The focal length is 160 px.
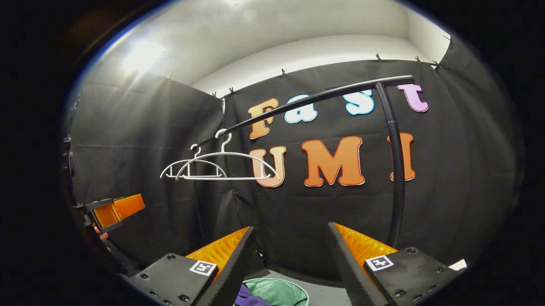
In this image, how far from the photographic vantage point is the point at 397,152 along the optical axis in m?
0.159

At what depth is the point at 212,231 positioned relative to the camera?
1034mm

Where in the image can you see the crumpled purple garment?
(259, 305)

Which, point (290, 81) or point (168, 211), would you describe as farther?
point (290, 81)

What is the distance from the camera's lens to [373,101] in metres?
0.775

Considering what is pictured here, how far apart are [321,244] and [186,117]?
1.518 meters

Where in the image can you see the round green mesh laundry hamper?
[285, 292]

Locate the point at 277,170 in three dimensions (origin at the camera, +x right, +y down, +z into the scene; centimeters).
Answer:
(3.2, 14.3, 109.3)

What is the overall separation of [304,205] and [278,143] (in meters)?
0.526

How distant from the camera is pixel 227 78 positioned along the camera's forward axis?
86.52 inches

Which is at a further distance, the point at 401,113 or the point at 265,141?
the point at 265,141

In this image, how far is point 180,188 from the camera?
3.061ft

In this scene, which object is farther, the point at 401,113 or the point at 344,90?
the point at 401,113

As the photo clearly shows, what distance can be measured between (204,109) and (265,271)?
1789 millimetres

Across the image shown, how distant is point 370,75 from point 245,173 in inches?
52.15

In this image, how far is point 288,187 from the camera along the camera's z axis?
1.023 meters

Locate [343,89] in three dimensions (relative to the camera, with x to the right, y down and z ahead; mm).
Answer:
(131, -138, 246)

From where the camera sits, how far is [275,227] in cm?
103.9

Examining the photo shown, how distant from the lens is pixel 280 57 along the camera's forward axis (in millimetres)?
1822
